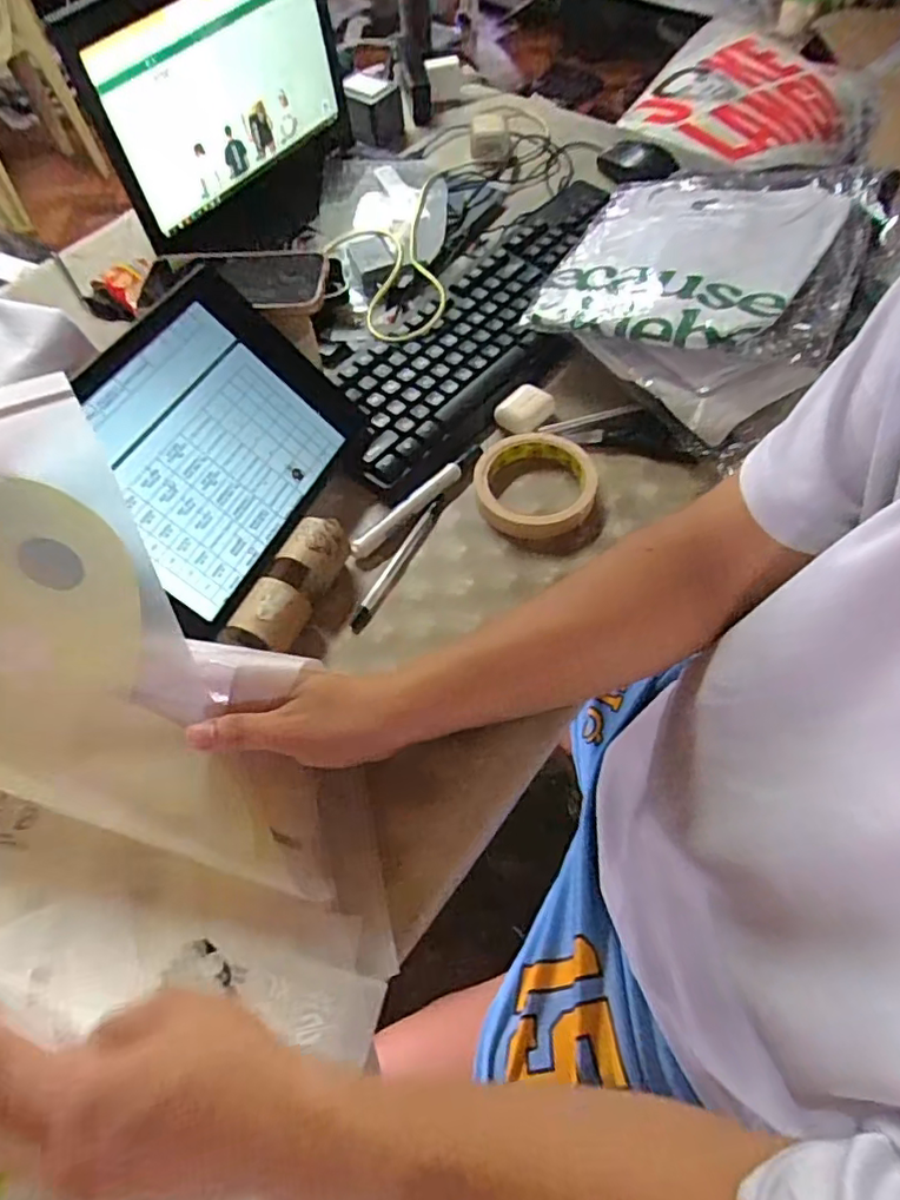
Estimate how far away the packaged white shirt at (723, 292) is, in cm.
57.7
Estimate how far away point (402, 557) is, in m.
0.509
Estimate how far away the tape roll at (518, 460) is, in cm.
53.9
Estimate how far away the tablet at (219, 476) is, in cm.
46.9
